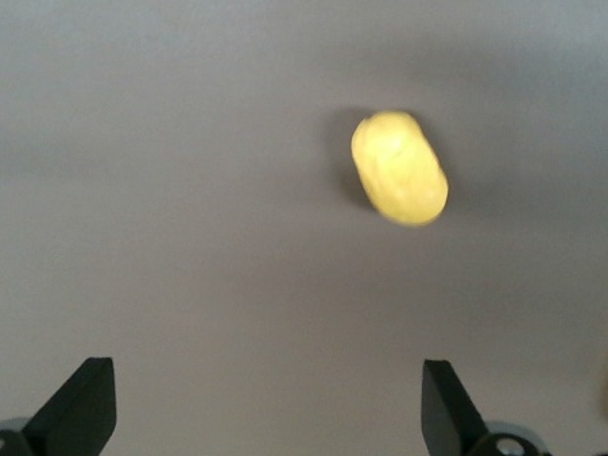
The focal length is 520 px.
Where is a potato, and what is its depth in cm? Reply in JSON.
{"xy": [402, 165], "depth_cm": 34.9}
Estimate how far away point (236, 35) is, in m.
0.389
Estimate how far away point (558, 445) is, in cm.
48.4
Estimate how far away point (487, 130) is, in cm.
40.2
